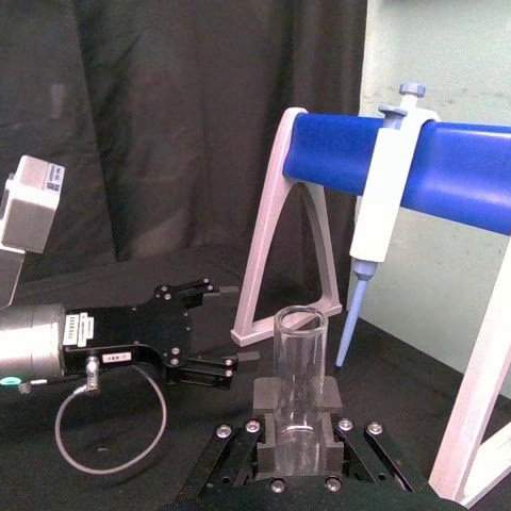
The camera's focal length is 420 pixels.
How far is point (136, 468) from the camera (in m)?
0.352
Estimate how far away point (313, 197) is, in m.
0.514
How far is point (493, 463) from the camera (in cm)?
34.4
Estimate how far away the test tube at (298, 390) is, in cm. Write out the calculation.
Actual size ≈ 1.4 cm
Edge pixels: (279, 390), (322, 391)
Apparent size = sqrt((322 - 279)^2 + (391 - 390)^2) = 43 px
Distance = focal length * actual size / apparent size = 420 * 1.4 / 43 = 13.7 cm
